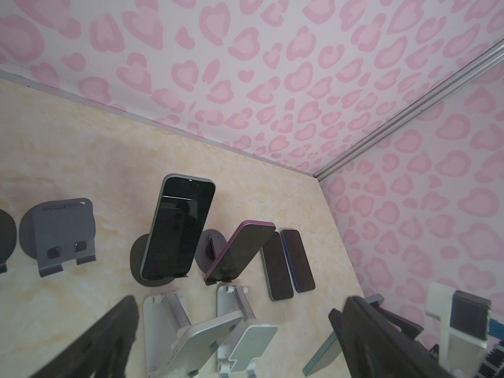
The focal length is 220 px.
Tell me, which is farther from the gripper's fingertips: the white folding stand at (181, 345) or the purple phone at (253, 232)?
The purple phone.

Is the white folding stand at (181, 345) sitting left or right of the grey stand at (56, 226) in the photo?
Right.

Does pushing the gripper 100 mm ahead make its fingertips overshoot the grey stand at (56, 226)? Write 1 for yes and 0 for no.
0

As seen in the frame, should the white folding stand at (181, 345) be carried up or down to reach the grey stand at (56, 226)?
Up.

